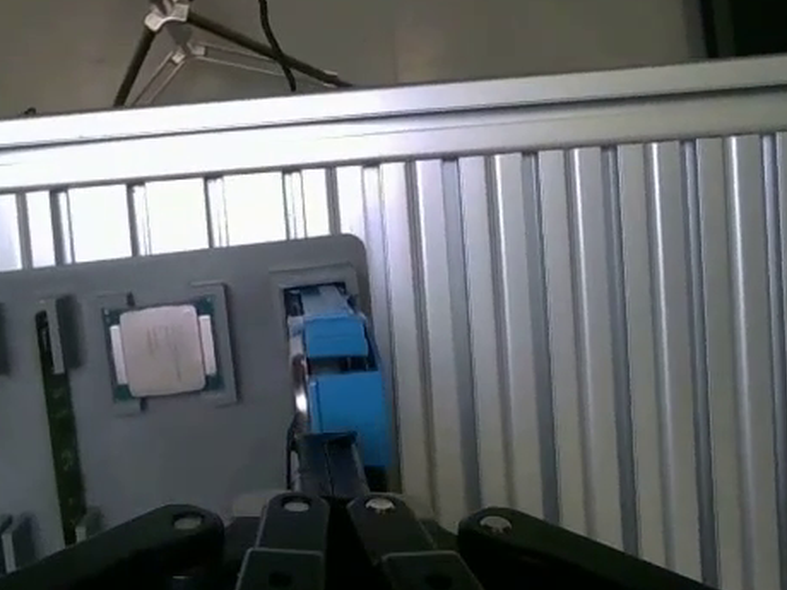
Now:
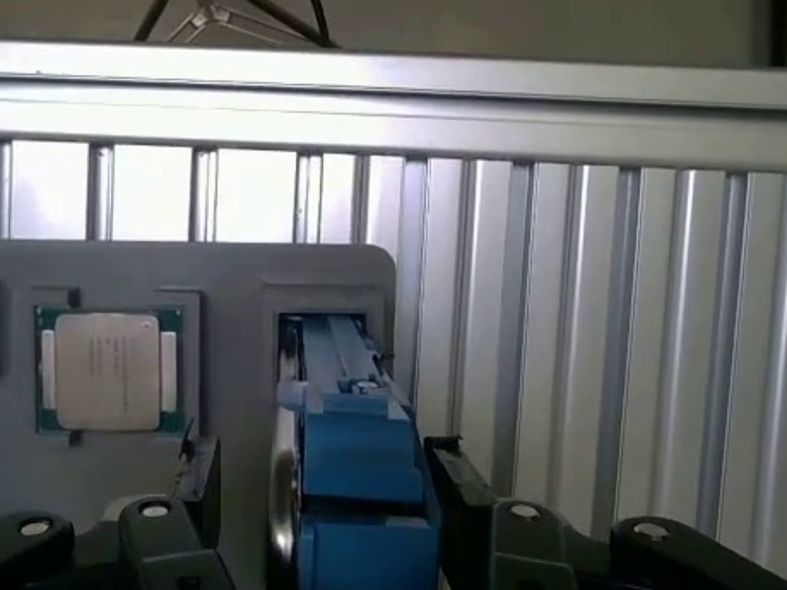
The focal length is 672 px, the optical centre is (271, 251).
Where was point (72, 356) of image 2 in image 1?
[135, 343]
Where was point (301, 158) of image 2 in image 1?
[285, 175]
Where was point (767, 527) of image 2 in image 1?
[669, 407]
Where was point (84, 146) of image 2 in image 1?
[122, 186]
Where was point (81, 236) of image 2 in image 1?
[128, 253]
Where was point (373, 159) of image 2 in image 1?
[339, 170]
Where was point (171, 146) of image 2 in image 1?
[187, 178]
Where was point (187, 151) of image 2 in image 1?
[199, 180]
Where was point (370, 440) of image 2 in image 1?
[341, 331]
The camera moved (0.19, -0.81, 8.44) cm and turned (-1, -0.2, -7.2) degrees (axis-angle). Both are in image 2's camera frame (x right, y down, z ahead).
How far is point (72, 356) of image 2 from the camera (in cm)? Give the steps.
In image 1: (135, 343)
Lens distortion: small
With the camera's turn undone = (135, 343) rotated by (1, 0.2, 7.2) degrees = (128, 313)
Parallax in x = 128 - 72 = 56 px
Pixels from centre = 128 - 271 = -143 px
Depth = (focal length * move right - pixels from centre * move ahead) / parallax = (672 * 0.19 - (-143) * 8.44) / 56 = (127.68 - (-1206.92)) / 56 = 1334.6 / 56 = 23.8 cm
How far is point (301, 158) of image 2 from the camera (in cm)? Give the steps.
In image 1: (285, 175)
Lens distortion: small
With the camera's turn undone = (285, 175) rotated by (1, 0.2, 7.2) degrees = (298, 166)
Parallax in y = 166 - 158 = 8 px, too small to triangulate
Estimated depth ≈ 25.5 cm
